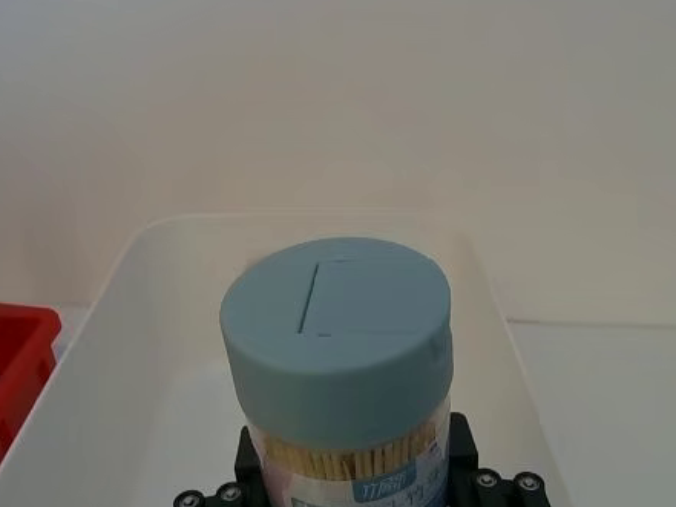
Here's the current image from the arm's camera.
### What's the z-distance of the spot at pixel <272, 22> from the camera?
352 mm

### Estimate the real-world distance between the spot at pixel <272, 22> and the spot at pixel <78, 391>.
227 mm

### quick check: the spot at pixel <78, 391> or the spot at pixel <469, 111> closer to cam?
the spot at pixel <78, 391>

